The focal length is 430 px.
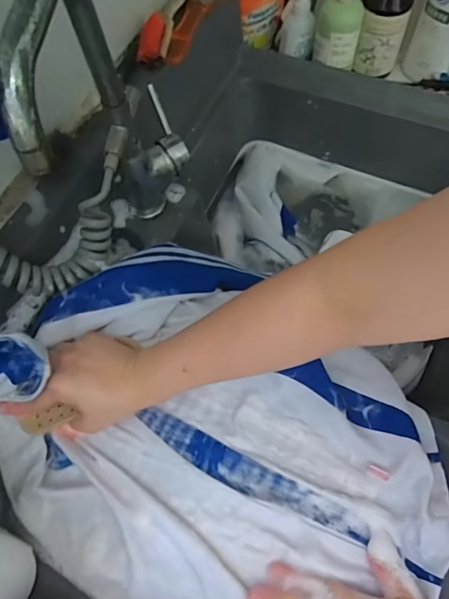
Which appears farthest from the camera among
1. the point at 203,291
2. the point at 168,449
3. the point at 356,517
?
the point at 203,291

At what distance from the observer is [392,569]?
0.366m

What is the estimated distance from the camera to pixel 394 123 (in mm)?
767

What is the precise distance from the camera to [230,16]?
80.1cm

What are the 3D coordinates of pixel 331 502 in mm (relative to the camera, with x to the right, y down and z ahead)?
(109, 206, 414)

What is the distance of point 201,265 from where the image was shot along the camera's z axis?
55.2cm

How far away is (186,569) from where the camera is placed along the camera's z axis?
1.285 ft

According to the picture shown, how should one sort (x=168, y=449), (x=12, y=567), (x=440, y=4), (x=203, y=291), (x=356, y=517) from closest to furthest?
1. (x=12, y=567)
2. (x=356, y=517)
3. (x=168, y=449)
4. (x=203, y=291)
5. (x=440, y=4)

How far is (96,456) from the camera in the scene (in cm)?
44.8

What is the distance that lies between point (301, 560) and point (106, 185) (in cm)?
41.7

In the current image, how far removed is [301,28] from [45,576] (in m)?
0.890

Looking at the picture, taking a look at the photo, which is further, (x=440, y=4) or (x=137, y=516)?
(x=440, y=4)

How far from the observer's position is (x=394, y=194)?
2.764 ft

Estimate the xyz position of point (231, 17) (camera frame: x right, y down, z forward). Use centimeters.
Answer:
(1.3, -49.7, 80.5)

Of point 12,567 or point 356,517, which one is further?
point 356,517

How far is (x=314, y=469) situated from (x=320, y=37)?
72.0cm

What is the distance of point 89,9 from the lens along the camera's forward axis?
362 millimetres

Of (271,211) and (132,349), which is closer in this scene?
(132,349)

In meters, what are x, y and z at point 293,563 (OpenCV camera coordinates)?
(0.065, 0.251, 0.384)

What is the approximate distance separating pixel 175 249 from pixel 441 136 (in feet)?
1.717

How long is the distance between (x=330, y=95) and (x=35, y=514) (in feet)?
2.525

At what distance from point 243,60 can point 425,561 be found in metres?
0.824

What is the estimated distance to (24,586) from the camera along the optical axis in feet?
1.165
